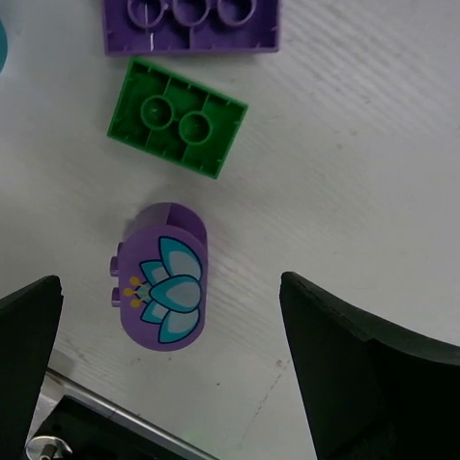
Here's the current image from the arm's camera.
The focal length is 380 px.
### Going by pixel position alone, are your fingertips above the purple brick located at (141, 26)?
No.

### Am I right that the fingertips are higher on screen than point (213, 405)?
Yes.

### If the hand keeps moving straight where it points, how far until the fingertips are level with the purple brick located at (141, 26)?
Around 0.062 m forward.

